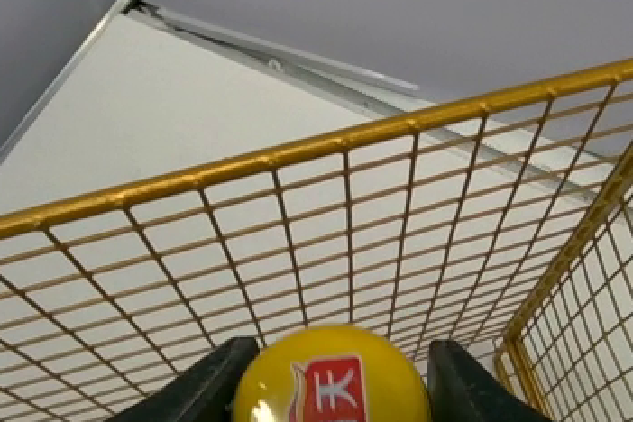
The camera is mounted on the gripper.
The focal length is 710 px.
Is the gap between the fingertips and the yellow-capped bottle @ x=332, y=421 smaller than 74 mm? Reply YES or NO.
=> YES.
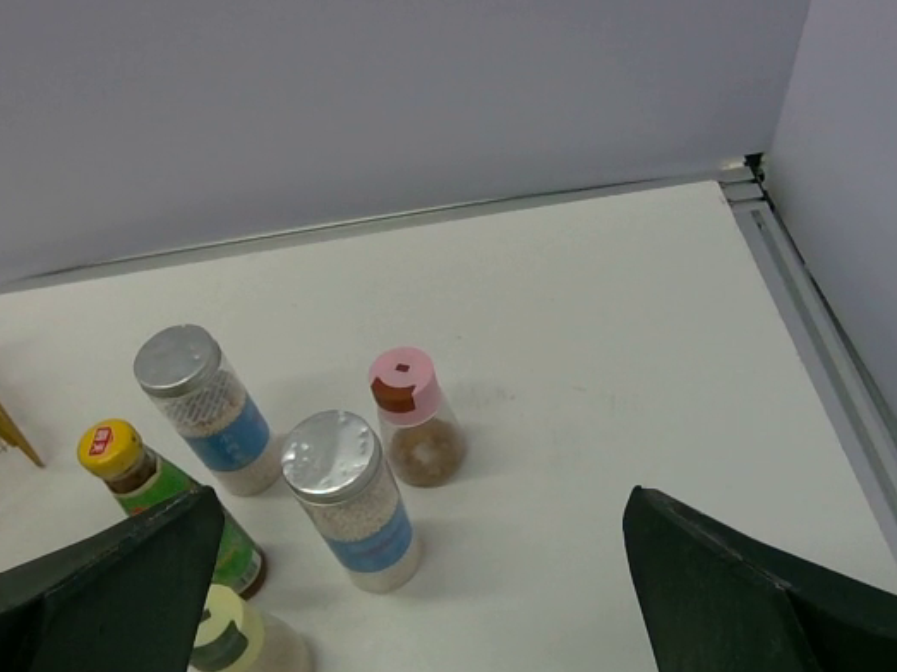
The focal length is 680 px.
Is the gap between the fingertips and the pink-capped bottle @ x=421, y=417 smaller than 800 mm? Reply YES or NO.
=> YES.
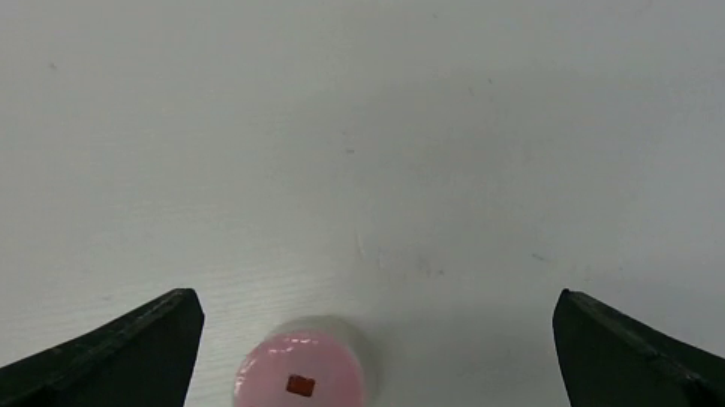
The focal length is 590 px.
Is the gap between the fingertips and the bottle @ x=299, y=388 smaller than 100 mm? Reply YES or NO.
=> YES.
